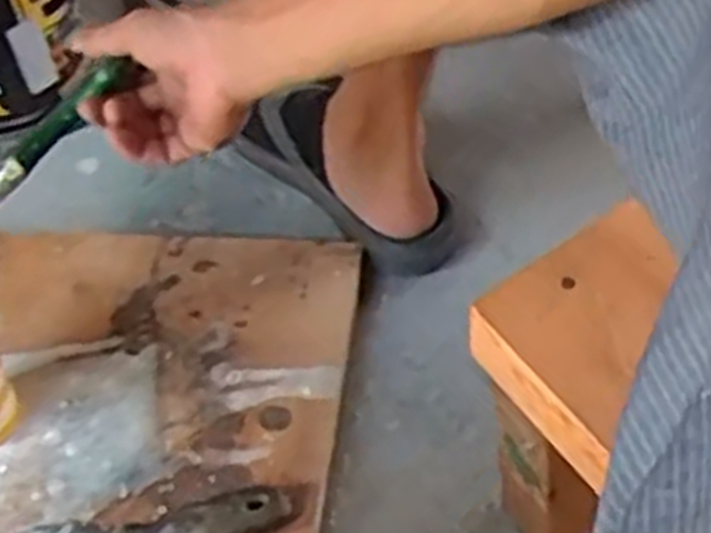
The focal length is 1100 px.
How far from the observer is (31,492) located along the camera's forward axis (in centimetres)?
75.0

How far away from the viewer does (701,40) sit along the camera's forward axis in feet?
1.458

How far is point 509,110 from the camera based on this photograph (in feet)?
3.069

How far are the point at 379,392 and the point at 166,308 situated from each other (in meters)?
0.171

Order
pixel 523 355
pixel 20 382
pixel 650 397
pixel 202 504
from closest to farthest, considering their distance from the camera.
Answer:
1. pixel 650 397
2. pixel 523 355
3. pixel 202 504
4. pixel 20 382

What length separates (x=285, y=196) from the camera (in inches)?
36.05

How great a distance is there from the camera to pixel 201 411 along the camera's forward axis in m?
0.773

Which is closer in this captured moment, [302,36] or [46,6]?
[302,36]

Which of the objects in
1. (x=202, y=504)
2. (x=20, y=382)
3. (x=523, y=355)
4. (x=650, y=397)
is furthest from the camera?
(x=20, y=382)

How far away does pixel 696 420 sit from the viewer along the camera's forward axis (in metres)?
0.369

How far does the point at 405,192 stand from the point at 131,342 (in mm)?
225

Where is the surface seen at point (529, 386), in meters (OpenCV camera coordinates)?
(0.084, 0.057, 0.530)

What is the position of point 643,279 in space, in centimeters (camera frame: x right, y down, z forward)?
(14.4, 0.7, 54.2)

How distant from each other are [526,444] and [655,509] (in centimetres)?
24.4

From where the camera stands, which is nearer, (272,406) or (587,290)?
(587,290)

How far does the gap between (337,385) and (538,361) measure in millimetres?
278

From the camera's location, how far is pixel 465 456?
2.436 ft

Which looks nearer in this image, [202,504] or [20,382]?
[202,504]

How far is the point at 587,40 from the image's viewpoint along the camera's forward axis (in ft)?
1.611

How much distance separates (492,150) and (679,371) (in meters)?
0.564

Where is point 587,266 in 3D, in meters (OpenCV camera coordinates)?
(0.117, 0.000, 0.550)

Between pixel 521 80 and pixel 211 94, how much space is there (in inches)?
15.87

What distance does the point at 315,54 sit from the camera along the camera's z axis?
542mm
